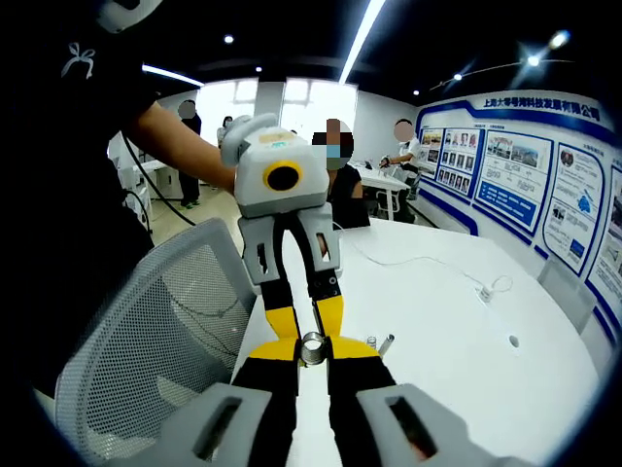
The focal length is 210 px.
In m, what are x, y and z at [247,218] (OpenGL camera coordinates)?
(-0.059, 0.020, -0.172)

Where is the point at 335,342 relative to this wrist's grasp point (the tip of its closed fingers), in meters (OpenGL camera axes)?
(0.007, 0.008, 0.026)

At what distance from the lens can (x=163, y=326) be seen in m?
0.20

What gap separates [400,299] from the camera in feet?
1.35

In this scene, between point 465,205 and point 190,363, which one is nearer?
point 190,363

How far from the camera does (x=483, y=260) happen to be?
0.64 metres

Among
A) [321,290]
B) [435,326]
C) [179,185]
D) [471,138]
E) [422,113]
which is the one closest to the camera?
[321,290]

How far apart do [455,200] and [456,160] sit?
0.69m

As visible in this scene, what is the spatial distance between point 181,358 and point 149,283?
11.3cm

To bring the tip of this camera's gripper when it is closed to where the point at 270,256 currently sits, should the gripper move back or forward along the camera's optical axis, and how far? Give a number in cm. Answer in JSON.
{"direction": "forward", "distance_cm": 3.5}

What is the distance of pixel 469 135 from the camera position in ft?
6.91

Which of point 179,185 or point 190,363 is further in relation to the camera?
point 179,185

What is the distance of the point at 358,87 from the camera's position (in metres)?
3.59

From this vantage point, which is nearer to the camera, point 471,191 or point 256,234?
point 256,234

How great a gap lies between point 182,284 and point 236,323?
13.5cm

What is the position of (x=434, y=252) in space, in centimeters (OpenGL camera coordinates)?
(43.3, -4.1, -64.7)

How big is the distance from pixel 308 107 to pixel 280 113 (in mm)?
647

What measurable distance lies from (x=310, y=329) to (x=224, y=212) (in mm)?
2922

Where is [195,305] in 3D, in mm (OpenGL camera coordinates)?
(-180, -98, -262)

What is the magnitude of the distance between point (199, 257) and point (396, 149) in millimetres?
4868

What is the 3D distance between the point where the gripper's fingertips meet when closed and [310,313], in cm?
24.2

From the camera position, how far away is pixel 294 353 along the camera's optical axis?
8.5cm

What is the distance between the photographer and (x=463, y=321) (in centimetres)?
34.7

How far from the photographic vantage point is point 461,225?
2.53m

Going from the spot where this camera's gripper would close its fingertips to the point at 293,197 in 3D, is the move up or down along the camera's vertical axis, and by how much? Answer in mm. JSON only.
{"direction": "up", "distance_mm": 96}

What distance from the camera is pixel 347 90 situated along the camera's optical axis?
3.66 m

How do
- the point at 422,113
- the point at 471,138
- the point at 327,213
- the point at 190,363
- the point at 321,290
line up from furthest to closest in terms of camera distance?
the point at 422,113, the point at 471,138, the point at 190,363, the point at 327,213, the point at 321,290
